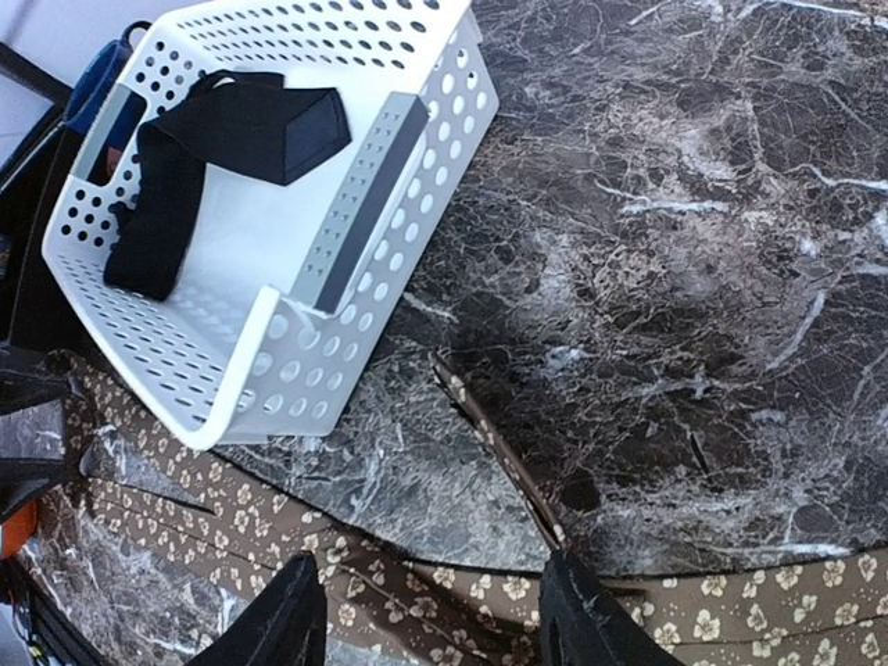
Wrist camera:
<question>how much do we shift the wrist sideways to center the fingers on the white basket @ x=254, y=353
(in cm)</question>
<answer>5.8 centimetres to the left</answer>
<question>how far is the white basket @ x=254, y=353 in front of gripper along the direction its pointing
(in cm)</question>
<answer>6.8 centimetres</answer>
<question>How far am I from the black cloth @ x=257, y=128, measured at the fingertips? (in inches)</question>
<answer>11.9 inches</answer>
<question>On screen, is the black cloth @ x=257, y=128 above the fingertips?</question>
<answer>yes</answer>
